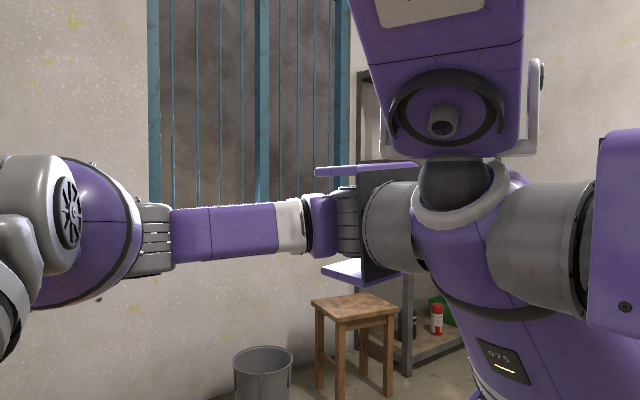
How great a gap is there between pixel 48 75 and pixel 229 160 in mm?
2381

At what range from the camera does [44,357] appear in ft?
4.192

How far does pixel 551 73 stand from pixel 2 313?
2538 millimetres

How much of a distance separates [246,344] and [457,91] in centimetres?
169.1

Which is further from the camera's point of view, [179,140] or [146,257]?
[179,140]

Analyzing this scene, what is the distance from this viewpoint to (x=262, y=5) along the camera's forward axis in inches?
68.47

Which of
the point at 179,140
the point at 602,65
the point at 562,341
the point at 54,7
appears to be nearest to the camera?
the point at 562,341

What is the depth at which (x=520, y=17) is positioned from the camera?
0.809 feet

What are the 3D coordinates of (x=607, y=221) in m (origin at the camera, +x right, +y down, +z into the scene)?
(0.192, 0.014, 0.243)

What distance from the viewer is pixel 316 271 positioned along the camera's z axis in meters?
1.961

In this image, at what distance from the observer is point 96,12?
1330 mm

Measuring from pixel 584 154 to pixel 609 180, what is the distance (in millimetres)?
2124

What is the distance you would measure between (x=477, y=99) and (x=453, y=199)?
9.8cm

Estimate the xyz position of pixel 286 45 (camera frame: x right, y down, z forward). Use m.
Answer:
(-0.364, -1.679, 3.969)

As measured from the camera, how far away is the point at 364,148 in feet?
6.999

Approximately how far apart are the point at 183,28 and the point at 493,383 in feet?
12.029

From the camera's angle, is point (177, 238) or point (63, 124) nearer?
point (177, 238)

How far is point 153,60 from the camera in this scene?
4.813 ft

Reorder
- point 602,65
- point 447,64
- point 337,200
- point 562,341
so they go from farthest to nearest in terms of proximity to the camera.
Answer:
point 602,65 > point 337,200 > point 562,341 > point 447,64

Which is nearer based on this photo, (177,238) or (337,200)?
(177,238)

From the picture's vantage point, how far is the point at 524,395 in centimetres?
48.0

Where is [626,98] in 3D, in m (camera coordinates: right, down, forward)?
(1.523, -0.504, 1.814)

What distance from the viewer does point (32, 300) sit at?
170 millimetres
